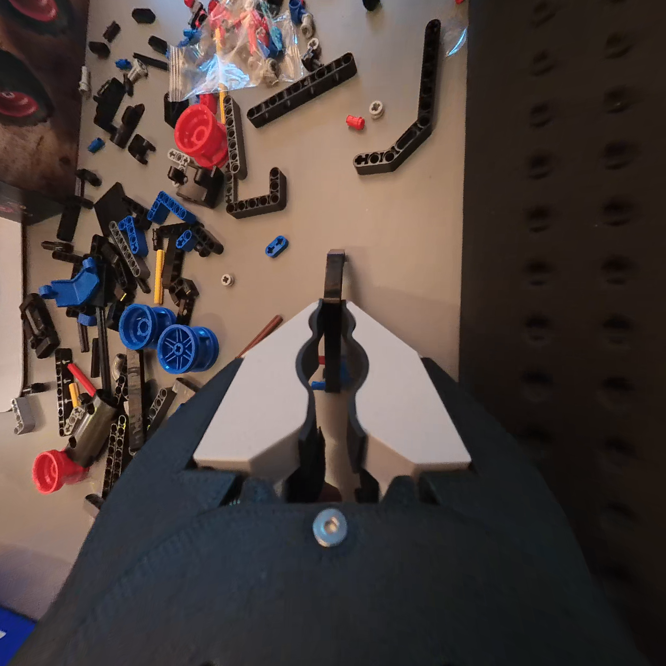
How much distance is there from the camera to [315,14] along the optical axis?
173 millimetres

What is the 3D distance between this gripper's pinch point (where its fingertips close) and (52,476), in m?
0.257

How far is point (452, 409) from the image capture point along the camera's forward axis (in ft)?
0.249

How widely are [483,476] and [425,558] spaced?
24 millimetres

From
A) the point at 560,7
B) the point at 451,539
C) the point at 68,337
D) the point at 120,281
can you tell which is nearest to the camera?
the point at 451,539

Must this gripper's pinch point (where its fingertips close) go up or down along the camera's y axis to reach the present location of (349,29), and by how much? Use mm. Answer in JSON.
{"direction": "up", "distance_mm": 164}

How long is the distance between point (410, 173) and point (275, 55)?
0.123 metres

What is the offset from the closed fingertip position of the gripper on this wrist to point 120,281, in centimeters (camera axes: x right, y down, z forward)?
(-15.9, -2.3, 5.6)

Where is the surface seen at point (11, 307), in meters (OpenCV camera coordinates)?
(-0.303, -0.024, 0.263)

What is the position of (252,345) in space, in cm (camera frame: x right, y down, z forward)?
(-4.9, 0.8, 17.0)

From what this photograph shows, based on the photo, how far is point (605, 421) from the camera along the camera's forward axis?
0.100 metres

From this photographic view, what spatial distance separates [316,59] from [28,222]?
297mm

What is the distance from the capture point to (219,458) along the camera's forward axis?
64 mm

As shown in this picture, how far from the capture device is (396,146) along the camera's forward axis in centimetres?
14.3

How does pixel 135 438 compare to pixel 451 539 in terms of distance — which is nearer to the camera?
pixel 451 539

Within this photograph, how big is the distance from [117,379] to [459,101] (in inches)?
10.78

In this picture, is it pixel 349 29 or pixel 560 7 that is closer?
pixel 560 7

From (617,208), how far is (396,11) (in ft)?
0.522

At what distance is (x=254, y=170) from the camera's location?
0.600ft

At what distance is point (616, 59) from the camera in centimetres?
10.4

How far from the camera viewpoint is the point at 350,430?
7.4cm

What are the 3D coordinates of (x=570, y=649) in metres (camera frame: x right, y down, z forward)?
(0.032, 0.042, 0.037)

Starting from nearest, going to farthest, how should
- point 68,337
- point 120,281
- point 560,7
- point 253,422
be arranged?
1. point 253,422
2. point 560,7
3. point 120,281
4. point 68,337

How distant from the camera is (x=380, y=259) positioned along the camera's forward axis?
15.1 cm

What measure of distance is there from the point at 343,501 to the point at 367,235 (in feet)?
0.476

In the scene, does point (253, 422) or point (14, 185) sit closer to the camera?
point (253, 422)

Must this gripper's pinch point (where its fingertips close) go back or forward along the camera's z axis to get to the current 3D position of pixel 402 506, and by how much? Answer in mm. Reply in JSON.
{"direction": "back", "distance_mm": 100}
